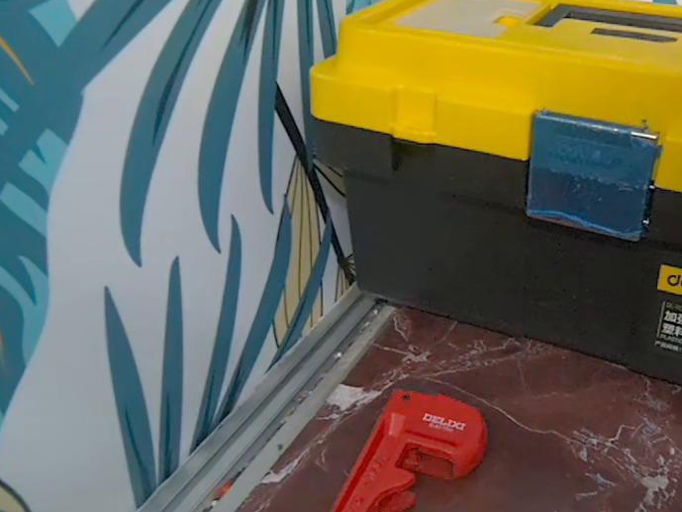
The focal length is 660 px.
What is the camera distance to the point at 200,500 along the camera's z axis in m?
0.373

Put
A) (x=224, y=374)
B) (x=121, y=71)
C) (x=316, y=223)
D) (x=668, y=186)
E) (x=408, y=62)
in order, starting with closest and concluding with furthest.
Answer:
1. (x=668, y=186)
2. (x=121, y=71)
3. (x=408, y=62)
4. (x=224, y=374)
5. (x=316, y=223)

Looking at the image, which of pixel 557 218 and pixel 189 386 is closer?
pixel 557 218

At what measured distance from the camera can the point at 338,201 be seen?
544 mm

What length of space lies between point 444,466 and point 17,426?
0.204 m

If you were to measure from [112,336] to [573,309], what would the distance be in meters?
0.261

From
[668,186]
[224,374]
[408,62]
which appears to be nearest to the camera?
[668,186]

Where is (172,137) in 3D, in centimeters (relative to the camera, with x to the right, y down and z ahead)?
(-8.6, -5.9, 38.3)

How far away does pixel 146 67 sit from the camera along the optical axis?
360 mm

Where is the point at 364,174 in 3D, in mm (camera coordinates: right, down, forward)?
(18, -48, 427)

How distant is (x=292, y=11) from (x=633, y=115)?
0.234 meters

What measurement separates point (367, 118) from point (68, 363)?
198mm

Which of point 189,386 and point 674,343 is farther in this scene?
point 189,386

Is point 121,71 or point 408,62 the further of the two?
point 408,62

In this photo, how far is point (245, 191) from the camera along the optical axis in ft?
1.459

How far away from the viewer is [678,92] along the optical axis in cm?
30.1

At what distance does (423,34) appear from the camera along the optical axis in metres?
0.375

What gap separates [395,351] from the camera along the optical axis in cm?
43.8

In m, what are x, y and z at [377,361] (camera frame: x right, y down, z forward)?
(0.026, 0.064, 0.430)

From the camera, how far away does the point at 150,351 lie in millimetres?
404

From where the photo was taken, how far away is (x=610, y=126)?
12.52 inches

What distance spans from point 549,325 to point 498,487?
0.114 metres

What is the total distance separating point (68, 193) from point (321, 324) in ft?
0.815
